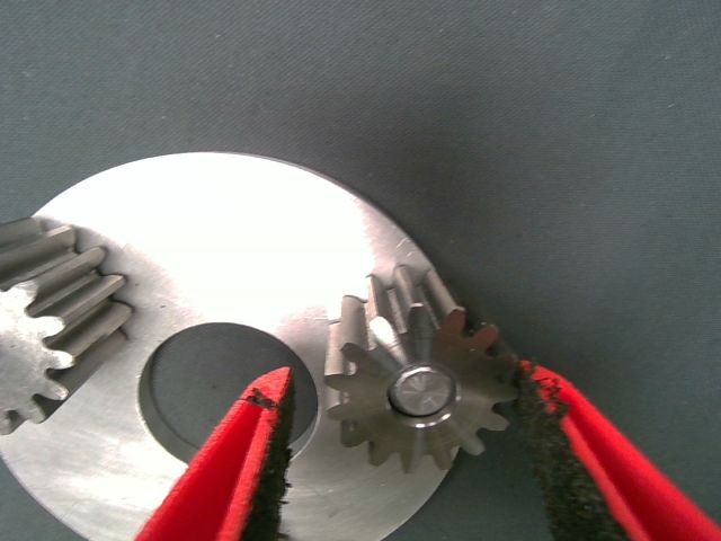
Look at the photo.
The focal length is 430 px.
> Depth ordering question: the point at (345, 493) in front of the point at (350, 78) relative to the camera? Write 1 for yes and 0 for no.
0
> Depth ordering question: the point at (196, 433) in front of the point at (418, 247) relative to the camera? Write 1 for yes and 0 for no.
0
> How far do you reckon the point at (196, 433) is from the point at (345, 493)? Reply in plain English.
Taking depth into account, the point at (196, 433) and the point at (345, 493) are 5.0 centimeters apart.
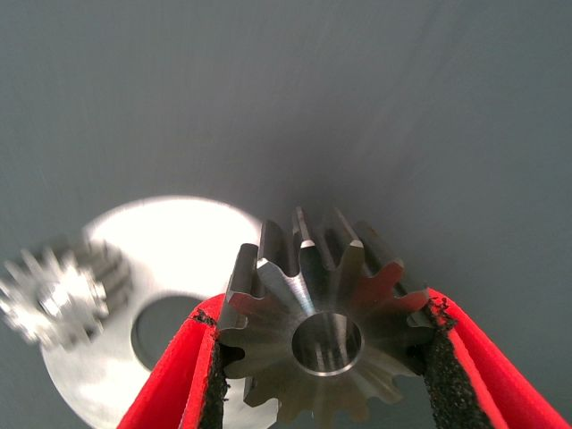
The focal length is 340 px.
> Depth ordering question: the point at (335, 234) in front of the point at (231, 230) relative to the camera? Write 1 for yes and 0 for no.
1
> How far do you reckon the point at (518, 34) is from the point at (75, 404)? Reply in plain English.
Taking depth into account, the point at (518, 34) and the point at (75, 404) are 30.4 centimeters apart.
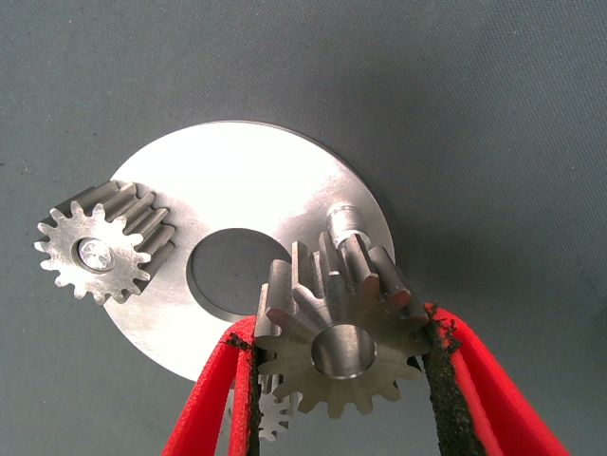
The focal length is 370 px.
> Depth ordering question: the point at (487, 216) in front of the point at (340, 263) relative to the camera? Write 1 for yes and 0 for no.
0
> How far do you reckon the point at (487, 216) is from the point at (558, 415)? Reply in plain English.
Taking depth into account, the point at (487, 216) and the point at (558, 415) are 13.7 centimeters apart.
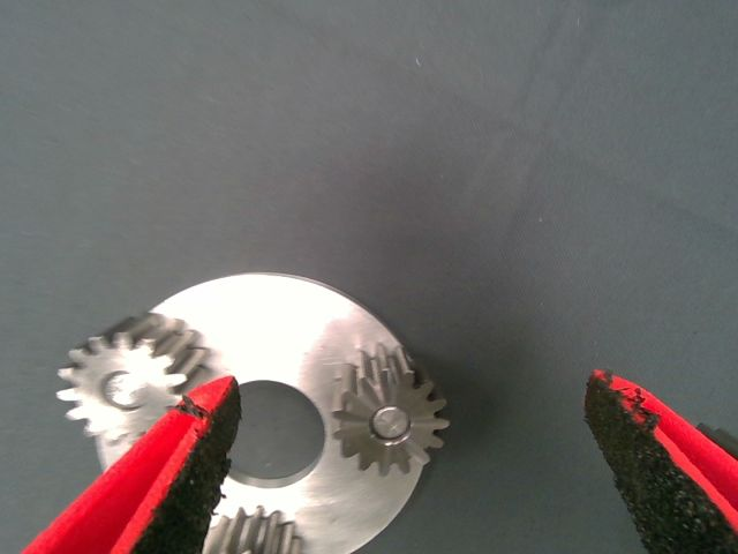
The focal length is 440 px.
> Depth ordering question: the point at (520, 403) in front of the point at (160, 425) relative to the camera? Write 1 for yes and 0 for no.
0
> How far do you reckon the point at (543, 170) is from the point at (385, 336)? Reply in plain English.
Taking depth into account, the point at (543, 170) and the point at (385, 336) are 9.4 centimeters apart.
